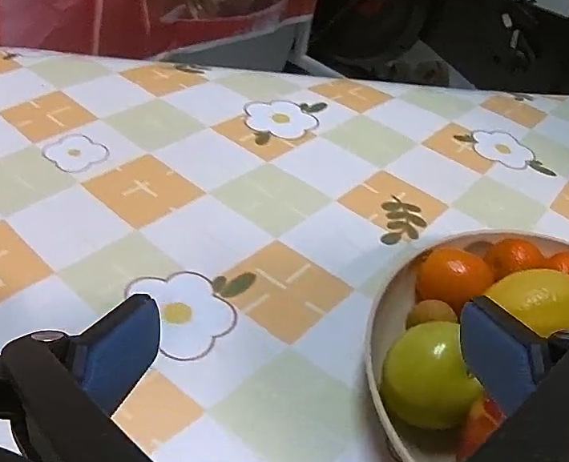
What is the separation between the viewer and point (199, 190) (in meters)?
0.37

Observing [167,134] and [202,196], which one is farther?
[167,134]

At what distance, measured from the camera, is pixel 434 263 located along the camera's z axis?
0.975ft

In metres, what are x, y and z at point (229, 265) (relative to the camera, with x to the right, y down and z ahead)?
(-0.030, 0.019, 0.323)

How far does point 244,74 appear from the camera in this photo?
50.0cm

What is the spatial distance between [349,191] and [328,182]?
0.01 meters

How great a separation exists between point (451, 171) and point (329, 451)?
9.71 inches

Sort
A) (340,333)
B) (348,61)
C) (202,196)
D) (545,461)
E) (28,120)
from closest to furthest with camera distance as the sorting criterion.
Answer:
(545,461) → (340,333) → (202,196) → (28,120) → (348,61)

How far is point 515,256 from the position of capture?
0.30 meters

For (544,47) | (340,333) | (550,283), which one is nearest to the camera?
(550,283)

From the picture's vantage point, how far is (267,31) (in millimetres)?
1275

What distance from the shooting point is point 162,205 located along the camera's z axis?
351mm

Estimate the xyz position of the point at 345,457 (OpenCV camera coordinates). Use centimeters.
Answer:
(2.5, 9.8, 24.5)

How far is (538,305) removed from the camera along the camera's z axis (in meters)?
0.25

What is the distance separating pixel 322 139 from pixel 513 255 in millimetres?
180

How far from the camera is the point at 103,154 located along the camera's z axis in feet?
1.24

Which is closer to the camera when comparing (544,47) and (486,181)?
(486,181)

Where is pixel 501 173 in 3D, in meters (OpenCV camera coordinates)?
(0.164, -0.042, 0.433)

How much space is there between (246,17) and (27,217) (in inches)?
39.08

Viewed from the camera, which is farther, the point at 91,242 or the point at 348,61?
the point at 348,61

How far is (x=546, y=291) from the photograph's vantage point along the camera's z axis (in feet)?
0.83

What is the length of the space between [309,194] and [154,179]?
0.323 feet

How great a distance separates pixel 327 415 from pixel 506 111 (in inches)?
14.59
